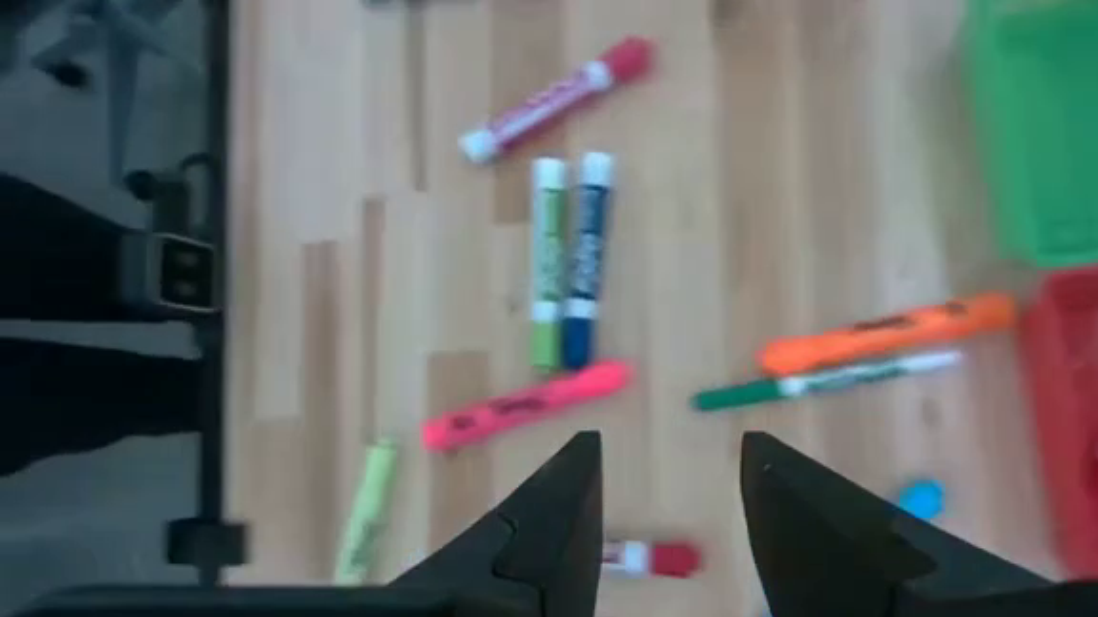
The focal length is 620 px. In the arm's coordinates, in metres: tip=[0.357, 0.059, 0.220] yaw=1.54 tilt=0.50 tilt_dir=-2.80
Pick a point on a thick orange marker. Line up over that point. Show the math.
Thick orange marker: at (955, 320)
Where the gripper would land: (717, 424)
Gap right in the image ≈ 0.116 m
Gap up in the image ≈ 0.051 m
Image right, in the arm's axes = (cos(yaw), sin(yaw)) = (cos(1.54), sin(1.54)) = (0.031, 1.000)
Image up, in the arm's axes = (-sin(yaw), cos(yaw)) = (-1.000, 0.031)
Move = gap right · image right + gap up · image up = 0.116 · (0.031, 1.000) + 0.051 · (-1.000, 0.031) = (-0.047, 0.118) m
Goal = tip + move = (0.357, 0.059) + (-0.047, 0.118) = (0.310, 0.177) m
Distance to move = √((-0.047)² + 0.118²) = 0.127 m
Lined up to begin with (within 0.02 m)? 0.127 ≥ 0.02, so no
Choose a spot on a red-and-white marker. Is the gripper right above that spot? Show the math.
Red-and-white marker: at (633, 558)
Where the gripper would land: (717, 424)
Gap right in the image ≈ -0.044 m
Gap up in the image ≈ -0.070 m
Image right, in the arm's axes = (cos(yaw), sin(yaw)) = (cos(1.54), sin(1.54)) = (0.031, 1.000)
Image up, in the arm's axes = (-sin(yaw), cos(yaw)) = (-1.000, 0.031)
Move = gap right · image right + gap up · image up = -0.044 · (0.031, 1.000) + (-0.070) · (-1.000, 0.031) = (0.069, -0.046) m
Goal = tip + move = (0.357, 0.059) + (0.069, -0.046) = (0.426, 0.013) m
Distance to move = √(0.069² + (-0.046)²) = 0.083 m
Lined up (within 0.02 m)? 0.083 ≥ 0.02, so no
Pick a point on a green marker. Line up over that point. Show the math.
Green marker: at (845, 378)
Where the gripper would land: (717, 424)
Gap right in the image ≈ 0.065 m
Gap up in the image ≈ 0.024 m
Image right, in the arm's axes = (cos(yaw), sin(yaw)) = (cos(1.54), sin(1.54)) = (0.031, 1.000)
Image up, in the arm's axes = (-sin(yaw), cos(yaw)) = (-1.000, 0.031)
Move = gap right · image right + gap up · image up = 0.065 · (0.031, 1.000) + 0.024 · (-1.000, 0.031) = (-0.022, 0.066) m
Goal = tip + move = (0.357, 0.059) + (-0.022, 0.066) = (0.335, 0.125) m
Distance to move = √((-0.022)² + 0.066²) = 0.070 m
Lined up to begin with (within 0.02 m)? 0.070 ≥ 0.02, so no
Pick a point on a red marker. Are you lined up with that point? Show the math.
Red marker: at (624, 59)
Where the gripper would land: (717, 424)
Gap right in the image ≈ -0.047 m
Gap up in the image ≈ 0.203 m
Image right, in the arm's axes = (cos(yaw), sin(yaw)) = (cos(1.54), sin(1.54)) = (0.031, 1.000)
Image up, in the arm's axes = (-sin(yaw), cos(yaw)) = (-1.000, 0.031)
Move = gap right · image right + gap up · image up = -0.047 · (0.031, 1.000) + 0.203 · (-1.000, 0.031) = (-0.204, -0.041) m
Goal = tip + move = (0.357, 0.059) + (-0.204, -0.041) = (0.153, 0.018) m
Distance to move = √((-0.204)² + (-0.041)²) = 0.208 m
Lined up (within 0.02 m)? 0.208 ≥ 0.02, so no
